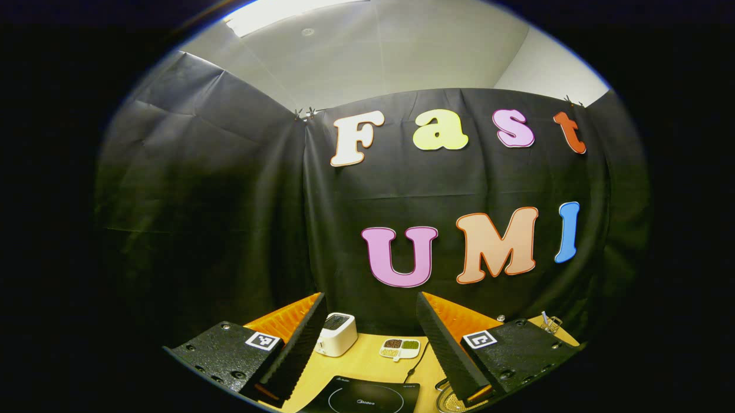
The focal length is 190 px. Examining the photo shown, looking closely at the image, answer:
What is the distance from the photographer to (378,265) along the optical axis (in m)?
0.725

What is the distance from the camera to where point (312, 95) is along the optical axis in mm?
1383

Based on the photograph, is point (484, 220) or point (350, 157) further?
point (350, 157)

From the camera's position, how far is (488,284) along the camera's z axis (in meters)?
0.564

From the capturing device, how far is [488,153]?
25.07 inches

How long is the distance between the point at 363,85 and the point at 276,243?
59.97 inches

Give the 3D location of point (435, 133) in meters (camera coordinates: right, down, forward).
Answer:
(0.309, -0.379, 0.758)

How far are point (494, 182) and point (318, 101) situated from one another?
152.2 centimetres

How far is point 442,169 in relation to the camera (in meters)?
0.709

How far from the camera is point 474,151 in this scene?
66.8 centimetres

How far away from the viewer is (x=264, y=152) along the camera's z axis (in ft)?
2.426

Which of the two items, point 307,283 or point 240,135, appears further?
point 307,283

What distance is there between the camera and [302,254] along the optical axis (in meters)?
0.846

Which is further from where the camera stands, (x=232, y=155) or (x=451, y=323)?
(x=232, y=155)

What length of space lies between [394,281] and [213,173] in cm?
81.8

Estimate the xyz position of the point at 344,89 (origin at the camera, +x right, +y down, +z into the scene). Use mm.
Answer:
(-203, -1149, 1334)

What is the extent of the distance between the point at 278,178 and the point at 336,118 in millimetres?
548
